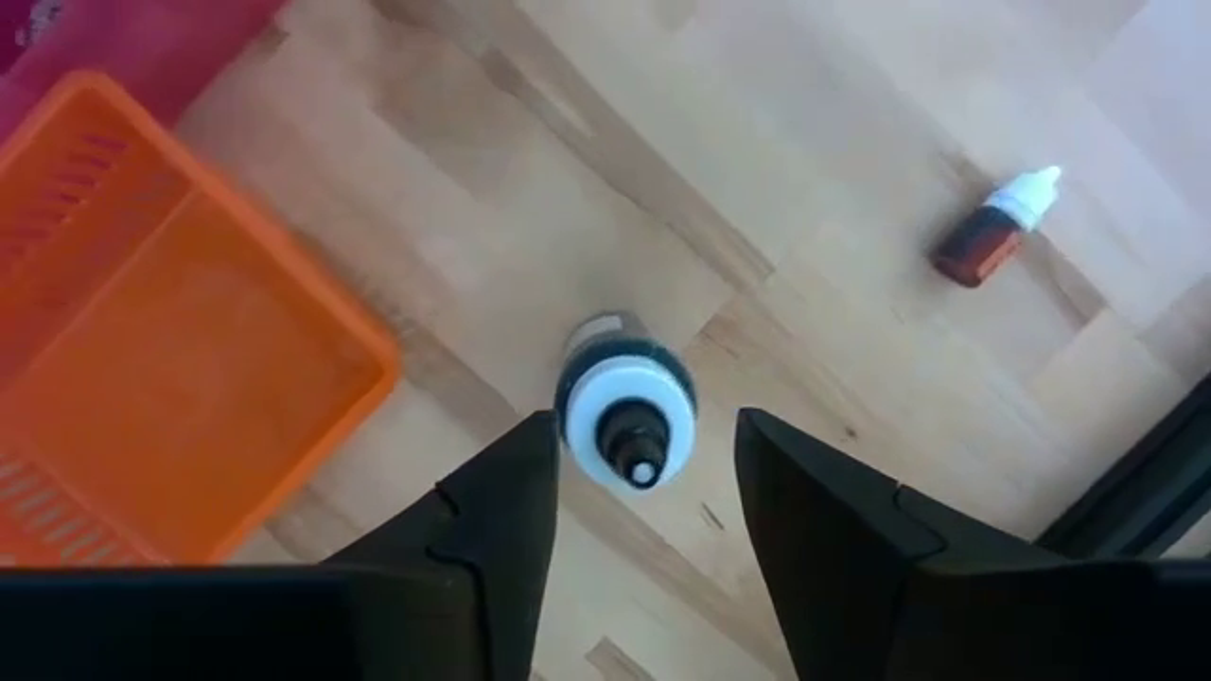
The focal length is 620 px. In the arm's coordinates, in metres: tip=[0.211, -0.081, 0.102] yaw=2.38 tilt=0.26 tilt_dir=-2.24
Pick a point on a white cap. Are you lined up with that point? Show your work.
White cap: pixel (627, 401)
Going straight down, the gripper lands at: (659, 433)
Error right in the image ~ -0.006 m
Error up in the image ~ 0.004 m
Image right, in the arm's axes = (cos(yaw), sin(yaw)) = (cos(2.38), sin(2.38)) = (-0.724, 0.690)
Image up, in the arm's axes = (-sin(yaw), cos(yaw)) = (-0.690, -0.724)
Move = error right * image right + error up * image up = -0.006 * (-0.724, 0.690) + 0.004 * (-0.690, -0.724) = (0.002, -0.007) m
Goal = tip + move = (0.211, -0.081) + (0.002, -0.007) = (0.213, -0.088) m
Length of the move = sqrt(0.002**2 + (-0.007)**2) = 0.007 m
Lined up (within 0.02 m)? 0.007 < 0.02, so yes
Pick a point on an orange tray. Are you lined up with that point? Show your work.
Orange tray: pixel (173, 379)
Going straight down, the gripper lands at: (659, 433)
Error right in the image ~ -0.168 m
Error up in the image ~ -0.008 m (measured parallel to the ground, though from here the point appears above the landing spot)
Image right, in the arm's axes = (cos(yaw), sin(yaw)) = (cos(2.38), sin(2.38)) = (-0.724, 0.690)
Image up, in the arm's axes = (-sin(yaw), cos(yaw)) = (-0.690, -0.724)
Move = error right * image right + error up * image up = -0.168 * (-0.724, 0.690) + (-0.008) * (-0.690, -0.724) = (0.127, -0.110) m
Goal = tip + move = (0.211, -0.081) + (0.127, -0.110) = (0.338, -0.191) m
Length of the move = sqrt(0.127**2 + (-0.110)**2) = 0.168 m
Lined up (within 0.02 m)? 0.168 >= 0.02, so no
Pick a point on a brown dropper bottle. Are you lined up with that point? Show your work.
Brown dropper bottle: pixel (994, 226)
Going straight down, the gripper lands at: (659, 433)
Error right in the image ~ 0.119 m
Error up in the image ~ 0.047 m
Image right, in the arm's axes = (cos(yaw), sin(yaw)) = (cos(2.38), sin(2.38)) = (-0.724, 0.690)
Image up, in the arm's axes = (-sin(yaw), cos(yaw)) = (-0.690, -0.724)
Move = error right * image right + error up * image up = 0.119 * (-0.724, 0.690) + 0.047 * (-0.690, -0.724) = (-0.119, 0.048) m
Goal = tip + move = (0.211, -0.081) + (-0.119, 0.048) = (0.092, -0.033) m
Length of the move = sqrt((-0.119)**2 + 0.048**2) = 0.128 m
Lined up (within 0.02 m)? 0.128 >= 0.02, so no
